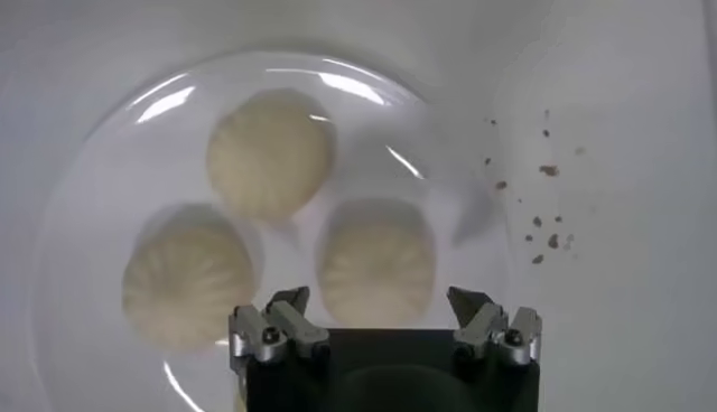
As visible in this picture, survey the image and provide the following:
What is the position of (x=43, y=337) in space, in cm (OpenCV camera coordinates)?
(-21.5, 8.7, 24.5)

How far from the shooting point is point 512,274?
269mm

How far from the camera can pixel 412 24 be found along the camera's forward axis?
0.909 ft

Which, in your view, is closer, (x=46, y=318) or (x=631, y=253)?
(x=46, y=318)

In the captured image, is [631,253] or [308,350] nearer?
[308,350]

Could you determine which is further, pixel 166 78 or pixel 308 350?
pixel 166 78

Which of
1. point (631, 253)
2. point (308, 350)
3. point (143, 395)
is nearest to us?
point (308, 350)

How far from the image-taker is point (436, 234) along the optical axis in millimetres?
266

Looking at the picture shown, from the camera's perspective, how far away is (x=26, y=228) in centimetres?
25.0

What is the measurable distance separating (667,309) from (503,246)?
145 mm

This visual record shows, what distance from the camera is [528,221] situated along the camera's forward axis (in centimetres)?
27.7

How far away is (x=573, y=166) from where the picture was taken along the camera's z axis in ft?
0.925

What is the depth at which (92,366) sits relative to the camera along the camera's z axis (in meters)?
0.240

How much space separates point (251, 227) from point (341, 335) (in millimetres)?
125

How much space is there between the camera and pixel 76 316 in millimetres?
239

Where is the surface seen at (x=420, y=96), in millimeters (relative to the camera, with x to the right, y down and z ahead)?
(43, -83, 275)

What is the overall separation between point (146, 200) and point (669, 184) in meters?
0.393

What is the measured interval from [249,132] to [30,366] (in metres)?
0.214

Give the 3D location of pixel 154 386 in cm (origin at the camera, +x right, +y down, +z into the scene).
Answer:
(-14.0, 12.0, 24.4)

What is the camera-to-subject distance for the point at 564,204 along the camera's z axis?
280 mm

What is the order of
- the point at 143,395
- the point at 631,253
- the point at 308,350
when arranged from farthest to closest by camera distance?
1. the point at 631,253
2. the point at 143,395
3. the point at 308,350

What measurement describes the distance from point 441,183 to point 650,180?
0.171 m

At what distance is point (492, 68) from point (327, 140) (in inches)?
5.48
